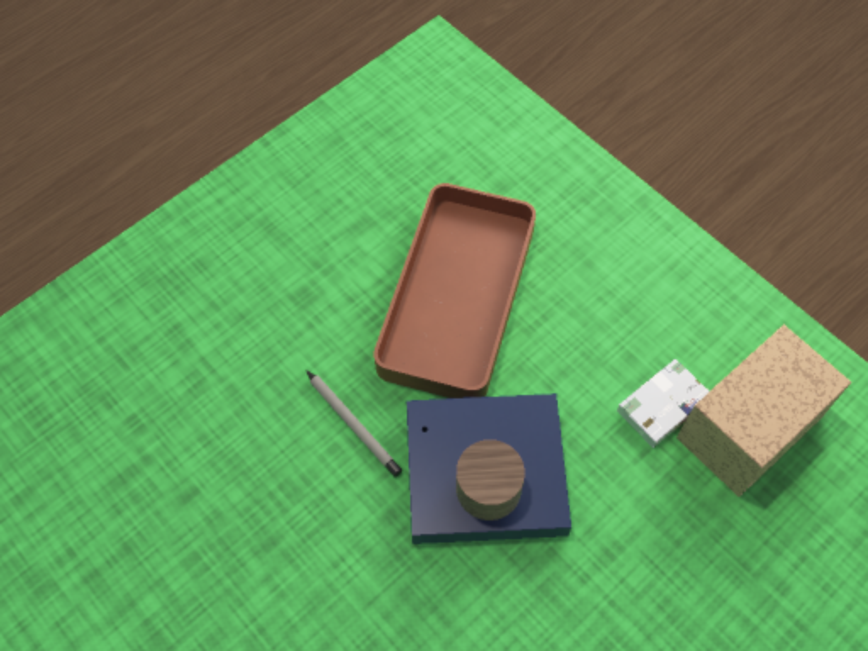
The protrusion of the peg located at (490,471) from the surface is 3.8 centimeters.
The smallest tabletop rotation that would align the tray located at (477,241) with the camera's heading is 17°.
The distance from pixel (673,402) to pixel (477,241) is 22.1 centimeters.
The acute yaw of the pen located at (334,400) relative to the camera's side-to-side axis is 49°.
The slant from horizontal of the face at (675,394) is 0°.
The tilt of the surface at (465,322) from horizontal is 0°.
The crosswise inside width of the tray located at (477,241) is 8.9 centimeters.
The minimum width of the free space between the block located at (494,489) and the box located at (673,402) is 5.0 centimeters.
